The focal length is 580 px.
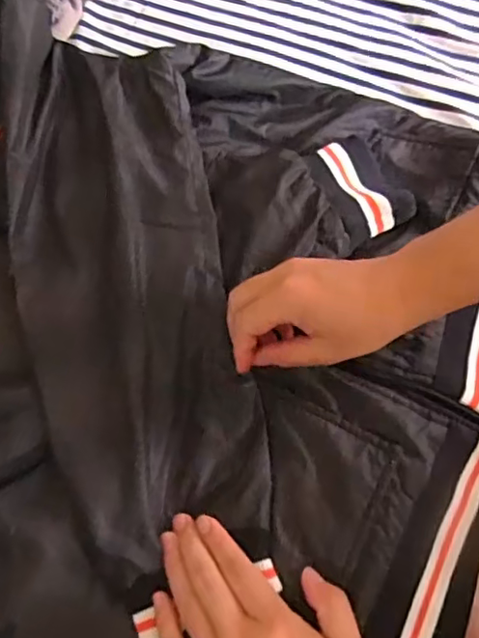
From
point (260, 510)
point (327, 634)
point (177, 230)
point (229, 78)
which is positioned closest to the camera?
point (327, 634)

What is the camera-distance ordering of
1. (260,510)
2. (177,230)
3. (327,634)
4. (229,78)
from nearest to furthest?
(327,634) < (260,510) < (177,230) < (229,78)

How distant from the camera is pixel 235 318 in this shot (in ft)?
1.406

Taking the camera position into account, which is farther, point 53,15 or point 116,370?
point 53,15

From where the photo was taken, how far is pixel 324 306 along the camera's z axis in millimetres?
383

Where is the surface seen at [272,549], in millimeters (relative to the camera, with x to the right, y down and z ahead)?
(23, 162, 417)

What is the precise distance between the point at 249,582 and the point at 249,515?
1.84 inches

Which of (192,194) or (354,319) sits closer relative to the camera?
(354,319)

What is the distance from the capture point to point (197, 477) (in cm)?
43.9

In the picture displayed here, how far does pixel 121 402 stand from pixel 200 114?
28.7cm

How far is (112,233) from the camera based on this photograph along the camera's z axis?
1.550 ft

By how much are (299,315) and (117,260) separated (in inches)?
6.54

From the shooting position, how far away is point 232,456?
44.4 centimetres

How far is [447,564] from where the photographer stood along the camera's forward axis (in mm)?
425

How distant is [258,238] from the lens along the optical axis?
0.475 metres

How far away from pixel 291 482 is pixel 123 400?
0.141 m

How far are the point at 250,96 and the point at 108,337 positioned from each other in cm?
28.4

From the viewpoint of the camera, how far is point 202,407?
0.455 m

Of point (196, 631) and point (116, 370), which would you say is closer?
point (196, 631)

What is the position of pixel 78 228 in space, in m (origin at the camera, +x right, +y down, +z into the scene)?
(-0.131, -0.075, 0.473)

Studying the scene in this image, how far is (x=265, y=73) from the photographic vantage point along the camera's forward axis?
0.565 meters

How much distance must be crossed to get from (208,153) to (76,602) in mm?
388

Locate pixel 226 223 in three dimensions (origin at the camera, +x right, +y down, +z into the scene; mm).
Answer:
(-11, -80, 484)
